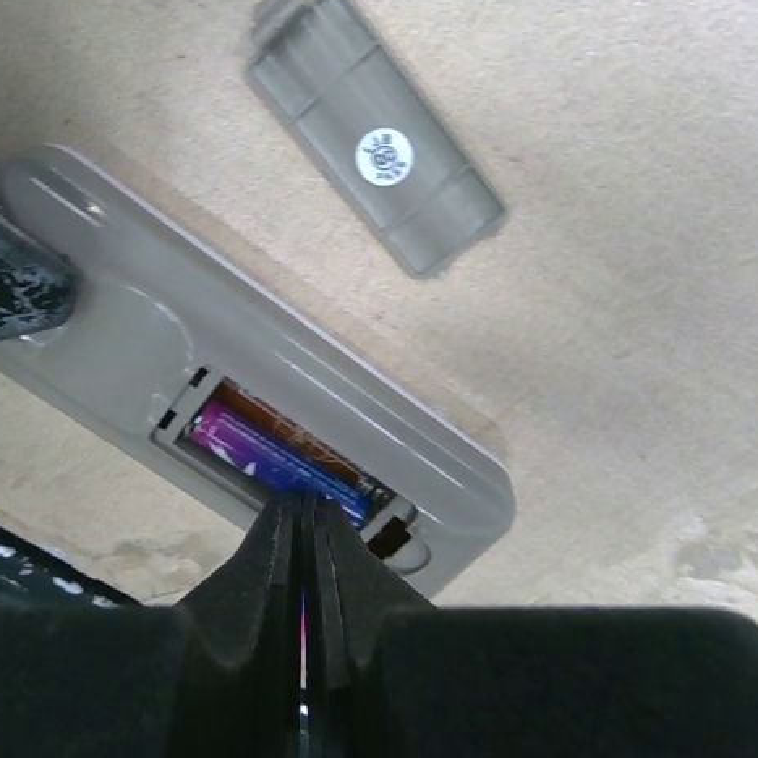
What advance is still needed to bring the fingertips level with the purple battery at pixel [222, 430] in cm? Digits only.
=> 1.2
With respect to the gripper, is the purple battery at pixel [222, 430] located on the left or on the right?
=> left
